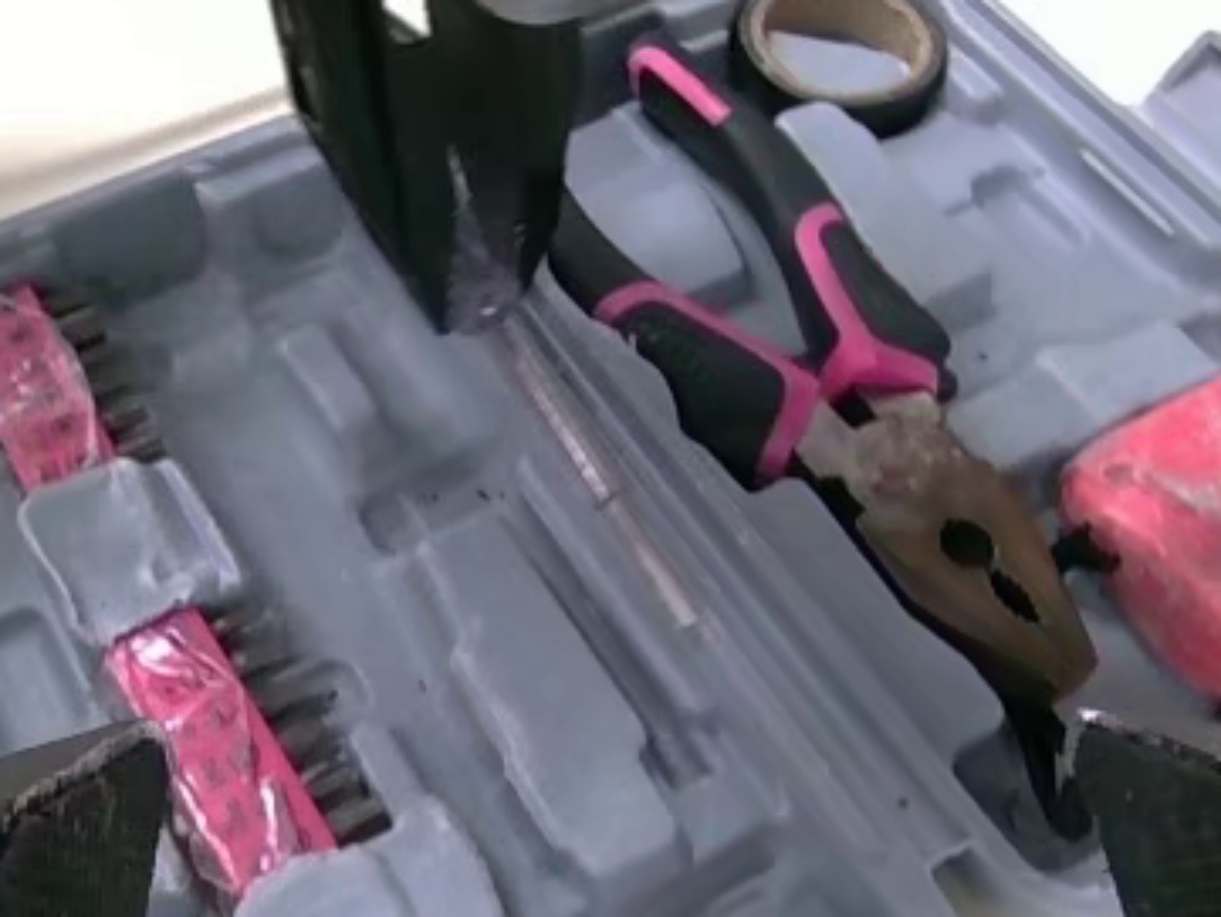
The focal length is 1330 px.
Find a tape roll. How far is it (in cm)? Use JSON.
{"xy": [799, 28], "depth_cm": 27.8}
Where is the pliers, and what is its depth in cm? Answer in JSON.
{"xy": [847, 417], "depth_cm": 22.9}
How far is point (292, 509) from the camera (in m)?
0.22
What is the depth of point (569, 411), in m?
0.22
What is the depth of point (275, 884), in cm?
18.1
